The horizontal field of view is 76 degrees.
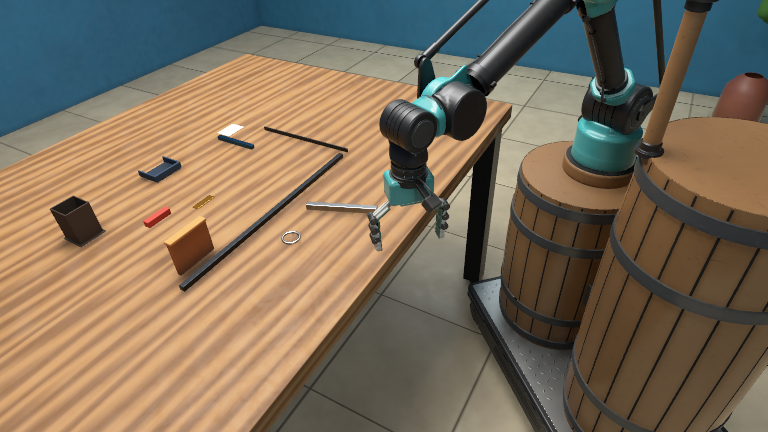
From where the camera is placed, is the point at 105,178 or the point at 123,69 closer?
the point at 105,178

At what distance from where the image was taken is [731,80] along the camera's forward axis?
3008 millimetres

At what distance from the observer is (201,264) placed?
108.0 cm

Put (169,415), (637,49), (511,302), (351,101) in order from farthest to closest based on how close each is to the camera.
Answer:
(637,49) > (351,101) > (511,302) > (169,415)

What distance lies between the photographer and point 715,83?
11.016 ft

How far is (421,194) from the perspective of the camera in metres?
0.842

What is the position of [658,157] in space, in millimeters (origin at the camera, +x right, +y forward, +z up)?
(515, 916, 110)

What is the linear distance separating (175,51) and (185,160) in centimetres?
337.1

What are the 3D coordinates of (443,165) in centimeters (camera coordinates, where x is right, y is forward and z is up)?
(16.7, 136.7, 14.1)

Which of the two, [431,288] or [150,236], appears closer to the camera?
[150,236]

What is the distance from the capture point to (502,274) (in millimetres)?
1661

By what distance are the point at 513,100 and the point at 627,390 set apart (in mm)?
2672

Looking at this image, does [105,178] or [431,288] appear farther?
[431,288]

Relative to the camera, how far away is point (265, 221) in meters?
1.184

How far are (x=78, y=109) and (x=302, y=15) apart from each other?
219.9 centimetres

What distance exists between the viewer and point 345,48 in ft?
14.602

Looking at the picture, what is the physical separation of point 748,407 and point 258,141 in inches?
70.79

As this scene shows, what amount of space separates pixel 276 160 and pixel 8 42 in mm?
2944

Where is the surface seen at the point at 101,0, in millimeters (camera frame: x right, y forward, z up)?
(-2099, 3627, 1601)

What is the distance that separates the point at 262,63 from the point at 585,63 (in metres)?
2.681

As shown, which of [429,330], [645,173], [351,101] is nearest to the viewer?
[645,173]

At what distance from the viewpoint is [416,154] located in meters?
0.813

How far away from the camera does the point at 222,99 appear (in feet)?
5.815
